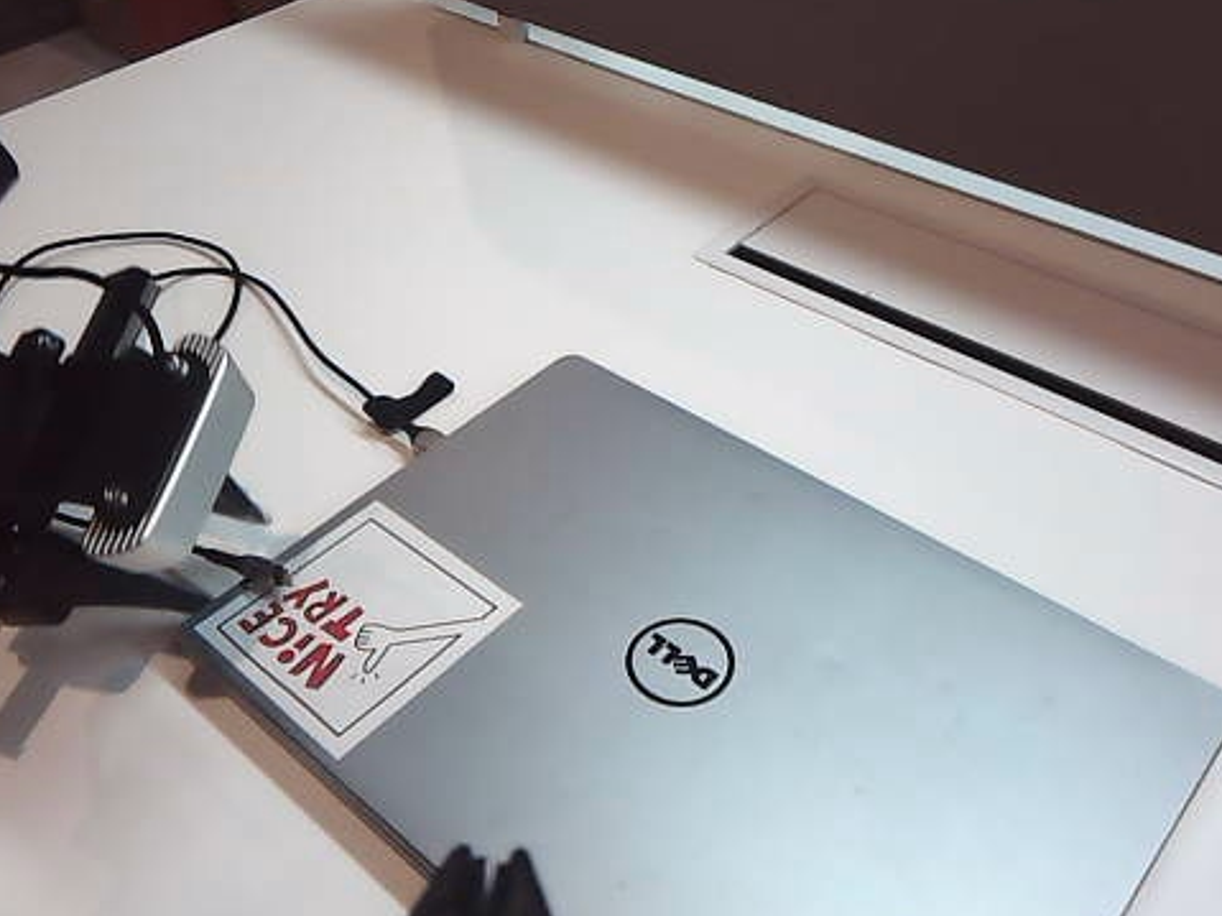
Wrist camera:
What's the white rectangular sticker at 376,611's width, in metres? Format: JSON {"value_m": 0.088}
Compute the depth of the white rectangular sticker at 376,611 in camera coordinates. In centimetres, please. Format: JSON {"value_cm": 45.3}
